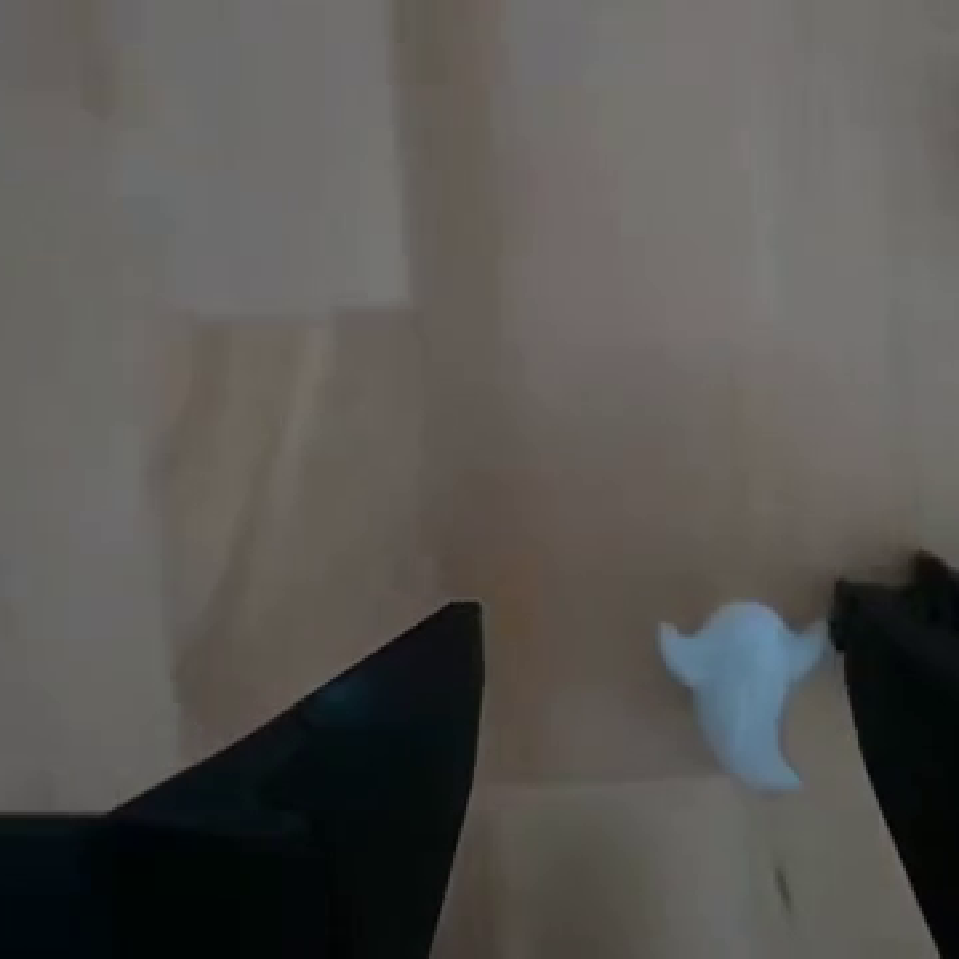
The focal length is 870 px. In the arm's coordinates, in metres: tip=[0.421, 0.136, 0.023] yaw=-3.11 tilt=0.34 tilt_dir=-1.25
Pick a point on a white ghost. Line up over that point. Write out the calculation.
White ghost: at (744, 656)
Spot straight below the gripper: (669, 596)
Offset right in the image ≈ 0.012 m
Offset up in the image ≈ -0.009 m
Image right, in the arm's axes = (cos(yaw), sin(yaw)) = (cos(-3.11), sin(-3.11)) = (-1.000, -0.032)
Image up, in the arm's axes = (-sin(yaw), cos(yaw)) = (0.032, -1.000)
Move = offset right × image right + offset up × image up = 0.012 × (-1.000, -0.032) + (-0.009) × (0.032, -1.000) = (-0.012, 0.009) m
New position = tip + move = (0.421, 0.136) + (-0.012, 0.009) = (0.409, 0.145) m
Distance to move = √((-0.012)² + 0.009²) = 0.015 m
Already lined up (within 0.02 m)? 0.015 < 0.02, so yes
